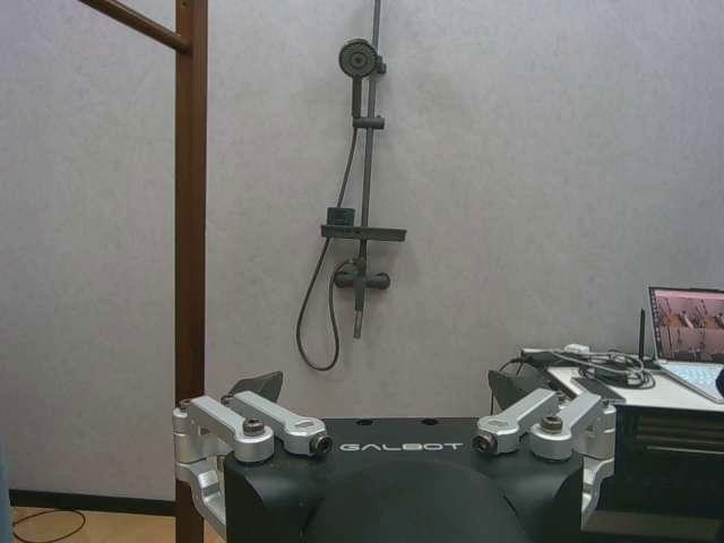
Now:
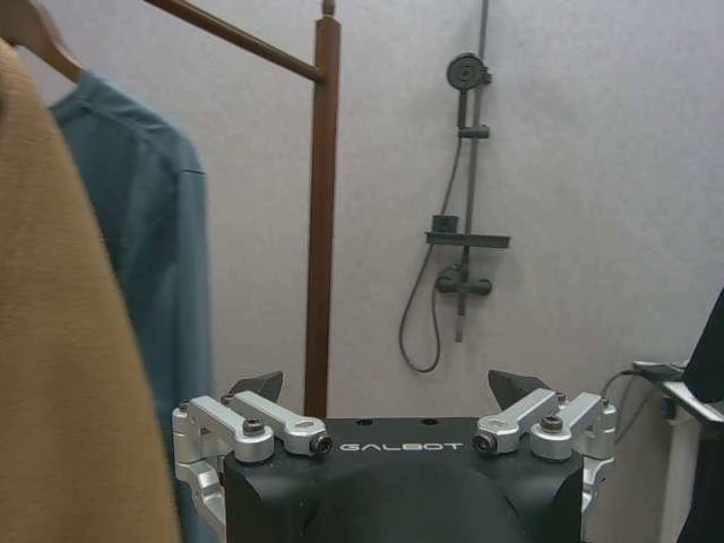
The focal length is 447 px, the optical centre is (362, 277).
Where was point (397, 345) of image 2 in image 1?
[295, 343]
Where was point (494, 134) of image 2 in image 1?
[389, 125]
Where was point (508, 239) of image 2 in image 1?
[404, 232]
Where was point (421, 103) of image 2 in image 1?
[315, 90]
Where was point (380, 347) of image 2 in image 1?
[277, 347]
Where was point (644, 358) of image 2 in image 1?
[530, 345]
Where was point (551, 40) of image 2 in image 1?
[443, 34]
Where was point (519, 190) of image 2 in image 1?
[415, 183]
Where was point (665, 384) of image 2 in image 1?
[549, 369]
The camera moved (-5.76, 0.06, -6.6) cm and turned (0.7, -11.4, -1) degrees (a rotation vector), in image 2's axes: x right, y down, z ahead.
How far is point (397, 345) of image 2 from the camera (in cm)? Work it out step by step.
In image 1: (295, 343)
Lens distortion: small
With the camera's turn undone = (295, 343) rotated by (-0.7, 11.4, 1) degrees = (383, 348)
Parallax in x = 383 - 397 = -14 px
Pixels from centre = 383 - 362 = 21 px
Depth = (focal length * move right - pixels from centre * move ahead) / parallax = (447 * (-5.76) - 21 * (-6.6)) / (-14) = (-2574.72 - (-138.6)) / (-14) = -2436.12 / (-14) = 174.0 cm
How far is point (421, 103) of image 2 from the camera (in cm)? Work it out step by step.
In image 1: (315, 90)
Lens distortion: small
With the camera's turn undone = (315, 90) rotated by (-0.7, 11.4, 1) degrees = (407, 96)
Parallax in x = 407 - 421 = -14 px
Pixels from centre = 407 - 362 = 45 px
Depth = (focal length * move right - pixels from centre * move ahead) / parallax = (447 * (-5.76) - 45 * (-6.6)) / (-14) = (-2574.72 - (-297)) / (-14) = -2277.72 / (-14) = 162.7 cm
